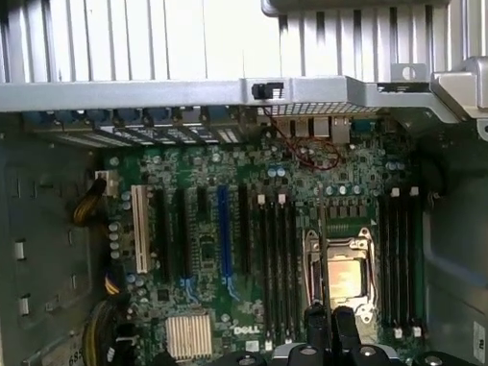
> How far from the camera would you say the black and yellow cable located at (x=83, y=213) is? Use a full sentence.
The black and yellow cable located at (x=83, y=213) has a depth from the camera of 30.7 centimetres.
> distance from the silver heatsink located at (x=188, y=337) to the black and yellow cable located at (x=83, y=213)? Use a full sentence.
The distance separating the silver heatsink located at (x=188, y=337) and the black and yellow cable located at (x=83, y=213) is roughly 16.2 centimetres.
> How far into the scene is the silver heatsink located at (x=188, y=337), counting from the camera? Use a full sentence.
Along the camera's viewing axis, the silver heatsink located at (x=188, y=337) is 38.5 centimetres out.
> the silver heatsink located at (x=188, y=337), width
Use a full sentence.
The real width of the silver heatsink located at (x=188, y=337) is roughly 4.3 centimetres.
